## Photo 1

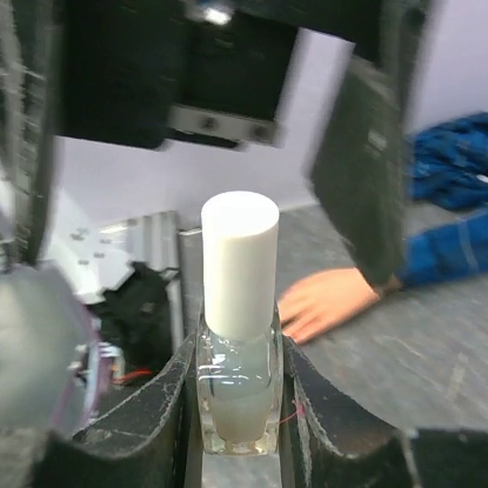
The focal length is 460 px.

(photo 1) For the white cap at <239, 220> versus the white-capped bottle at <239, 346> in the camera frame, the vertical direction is up.
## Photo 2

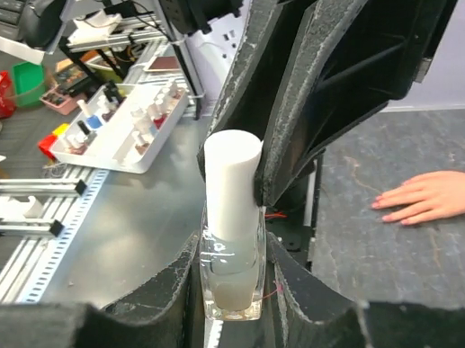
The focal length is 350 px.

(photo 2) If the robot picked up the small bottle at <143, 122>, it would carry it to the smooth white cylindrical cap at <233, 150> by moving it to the right in the frame.
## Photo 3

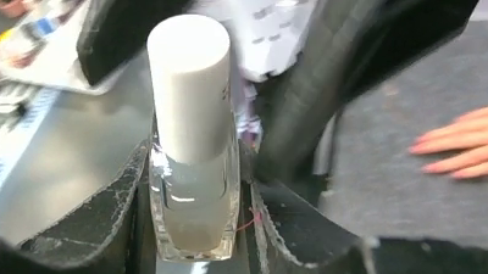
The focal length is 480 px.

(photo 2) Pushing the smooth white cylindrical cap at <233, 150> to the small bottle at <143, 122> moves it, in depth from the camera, farther
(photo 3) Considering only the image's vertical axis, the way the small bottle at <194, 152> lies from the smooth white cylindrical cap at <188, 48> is down.
